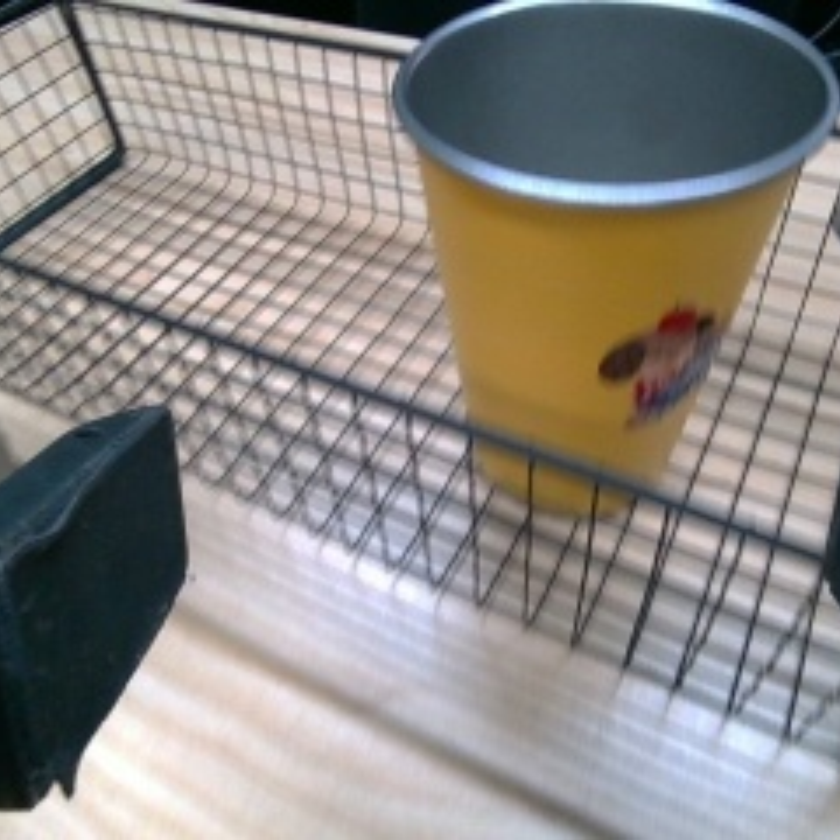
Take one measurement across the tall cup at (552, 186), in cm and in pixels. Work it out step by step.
Physical size ≈ 7.4 cm
Edges: (396, 111), (743, 279)
Apparent size = sqrt((743 - 396)^2 + (279 - 111)^2) = 386 px
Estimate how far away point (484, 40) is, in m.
0.174
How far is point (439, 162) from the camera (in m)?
0.135
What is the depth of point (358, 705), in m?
0.188
